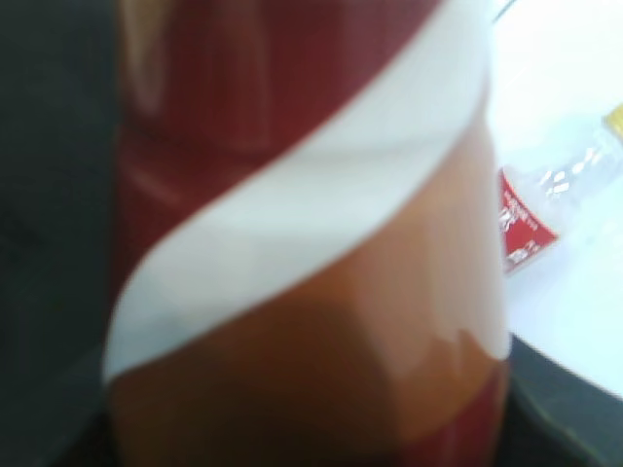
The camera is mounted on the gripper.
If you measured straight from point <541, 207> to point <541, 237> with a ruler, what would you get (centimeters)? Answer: My estimate is 1.8 cm.
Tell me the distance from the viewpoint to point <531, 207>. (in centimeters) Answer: Estimated at 28.1 cm.
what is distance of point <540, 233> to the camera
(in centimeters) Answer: Approximately 28.1 cm.
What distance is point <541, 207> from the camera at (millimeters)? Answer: Its depth is about 284 mm.
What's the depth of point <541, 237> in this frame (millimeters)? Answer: Point <541, 237> sits about 282 mm away.
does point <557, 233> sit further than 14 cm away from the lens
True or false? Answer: True.
